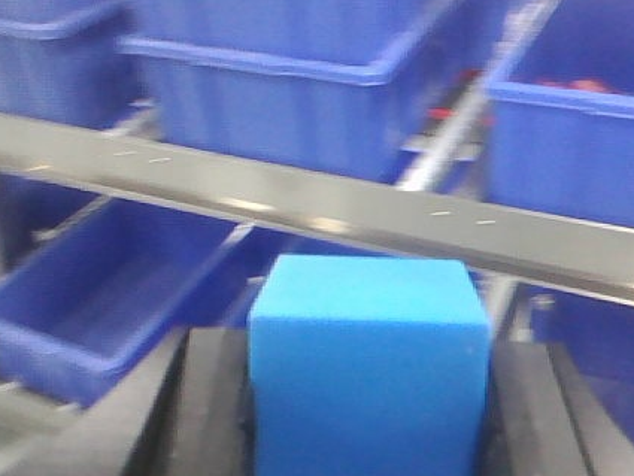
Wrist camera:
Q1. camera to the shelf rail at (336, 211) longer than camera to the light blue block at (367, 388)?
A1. yes

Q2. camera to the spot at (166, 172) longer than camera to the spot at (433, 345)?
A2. yes

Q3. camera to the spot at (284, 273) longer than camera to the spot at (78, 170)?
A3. no

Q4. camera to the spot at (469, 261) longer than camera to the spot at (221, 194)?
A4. no

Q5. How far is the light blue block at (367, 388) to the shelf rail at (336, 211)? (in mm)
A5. 868 millimeters

